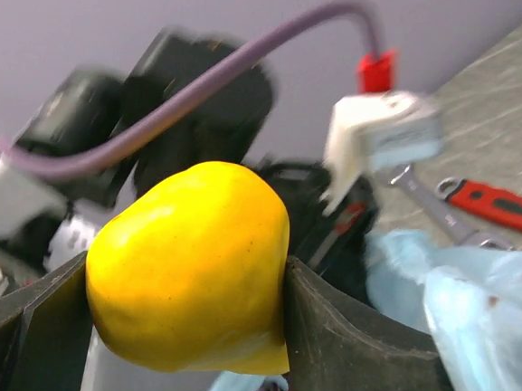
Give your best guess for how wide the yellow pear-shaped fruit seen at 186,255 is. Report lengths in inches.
2.3 in

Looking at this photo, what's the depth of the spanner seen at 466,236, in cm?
40.7 cm

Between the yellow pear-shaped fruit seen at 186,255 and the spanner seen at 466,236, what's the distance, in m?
0.411 m

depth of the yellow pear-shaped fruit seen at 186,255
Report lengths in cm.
10.4 cm

